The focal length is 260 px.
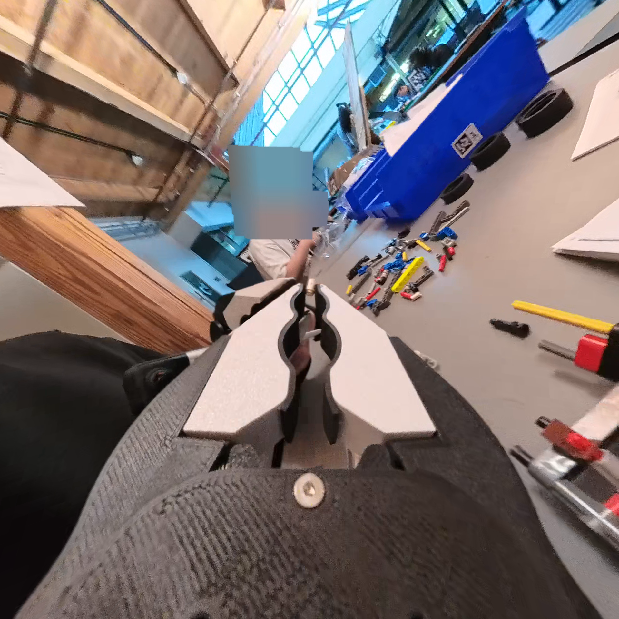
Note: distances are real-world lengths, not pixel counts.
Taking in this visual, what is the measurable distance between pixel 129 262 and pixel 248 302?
34.25 inches

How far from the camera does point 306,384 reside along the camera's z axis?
35.3cm

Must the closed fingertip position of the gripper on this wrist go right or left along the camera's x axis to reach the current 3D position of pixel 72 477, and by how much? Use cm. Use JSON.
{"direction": "left", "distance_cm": 20.6}

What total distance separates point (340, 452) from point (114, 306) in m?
0.859

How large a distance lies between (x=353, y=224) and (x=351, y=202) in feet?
0.539

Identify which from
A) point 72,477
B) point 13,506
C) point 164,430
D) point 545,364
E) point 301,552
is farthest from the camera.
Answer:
point 72,477

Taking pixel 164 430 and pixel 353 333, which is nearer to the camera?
pixel 164 430

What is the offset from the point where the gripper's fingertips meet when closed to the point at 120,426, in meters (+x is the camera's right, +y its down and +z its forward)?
(-0.204, 0.140, 0.128)

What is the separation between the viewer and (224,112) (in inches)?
172.85

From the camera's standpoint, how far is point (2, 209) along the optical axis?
69.7cm

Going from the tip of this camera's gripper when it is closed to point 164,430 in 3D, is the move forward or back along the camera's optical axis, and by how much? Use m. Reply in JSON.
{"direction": "back", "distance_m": 0.089}

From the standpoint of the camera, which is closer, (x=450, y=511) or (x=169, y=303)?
(x=450, y=511)

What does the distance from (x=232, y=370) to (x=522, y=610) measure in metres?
0.074

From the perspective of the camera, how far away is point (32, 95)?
2359mm

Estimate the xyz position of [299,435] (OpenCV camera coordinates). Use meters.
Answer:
(-0.011, 0.135, 0.278)

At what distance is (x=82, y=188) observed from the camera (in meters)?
3.297

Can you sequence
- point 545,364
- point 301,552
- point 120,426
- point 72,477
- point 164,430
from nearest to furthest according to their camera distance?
point 301,552
point 164,430
point 545,364
point 72,477
point 120,426

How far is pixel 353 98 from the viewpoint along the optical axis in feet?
4.031

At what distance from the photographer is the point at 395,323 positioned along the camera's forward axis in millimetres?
277

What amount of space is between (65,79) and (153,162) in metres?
2.178

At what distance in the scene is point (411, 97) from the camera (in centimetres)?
416.7

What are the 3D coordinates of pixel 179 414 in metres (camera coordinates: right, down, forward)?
(-0.034, 0.027, 0.067)

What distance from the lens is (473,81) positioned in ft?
1.237

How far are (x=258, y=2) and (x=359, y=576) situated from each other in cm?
603.6

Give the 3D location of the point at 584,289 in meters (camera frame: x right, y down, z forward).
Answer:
(0.152, -0.011, 0.144)

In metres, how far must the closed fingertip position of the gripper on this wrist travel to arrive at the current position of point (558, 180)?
0.244

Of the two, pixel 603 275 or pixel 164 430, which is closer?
pixel 164 430
